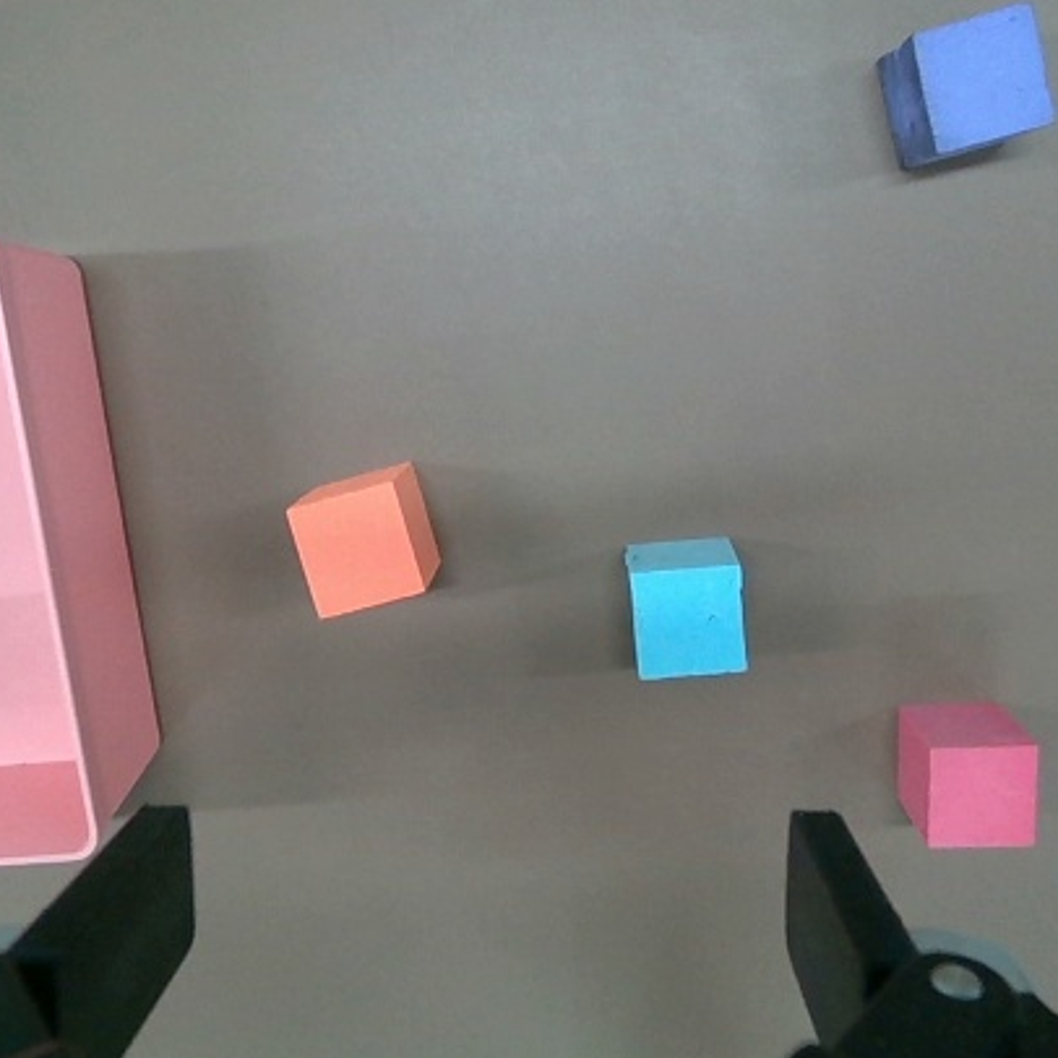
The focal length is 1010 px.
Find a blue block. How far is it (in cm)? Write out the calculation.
Pixel: (962, 87)
Edge pixels: (887, 108), (1042, 64)
Apparent size = √((1042 − 887)² + (108 − 64)²) = 161 px
True size ≈ 7.6 cm
Depth = focal length × true size / apparent size = 1010 × 7.6 / 161 = 47.7 cm
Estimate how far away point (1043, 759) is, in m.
0.60
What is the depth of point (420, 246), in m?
0.56
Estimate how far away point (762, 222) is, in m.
0.55
